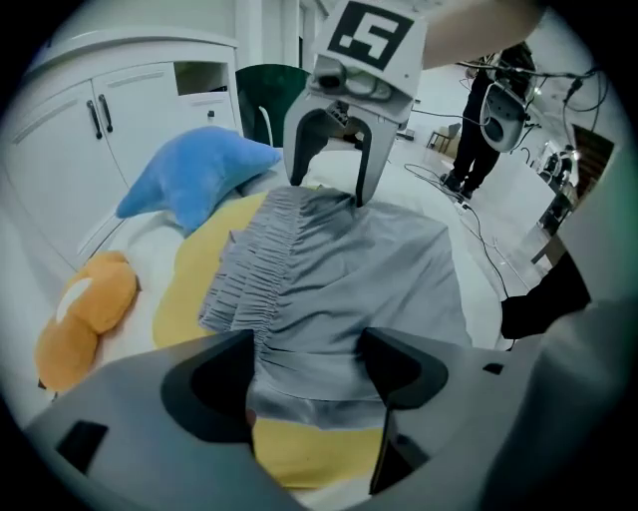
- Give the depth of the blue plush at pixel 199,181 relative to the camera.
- 19.0 cm
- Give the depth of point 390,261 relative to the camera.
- 13.3 cm
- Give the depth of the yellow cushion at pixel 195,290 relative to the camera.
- 13.6 cm
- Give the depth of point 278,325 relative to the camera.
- 10.1 cm
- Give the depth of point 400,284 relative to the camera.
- 12.2 cm
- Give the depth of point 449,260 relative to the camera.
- 14.5 cm
